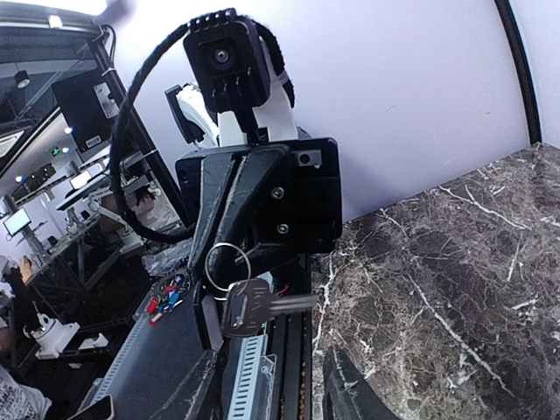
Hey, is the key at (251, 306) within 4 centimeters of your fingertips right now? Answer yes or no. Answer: Yes
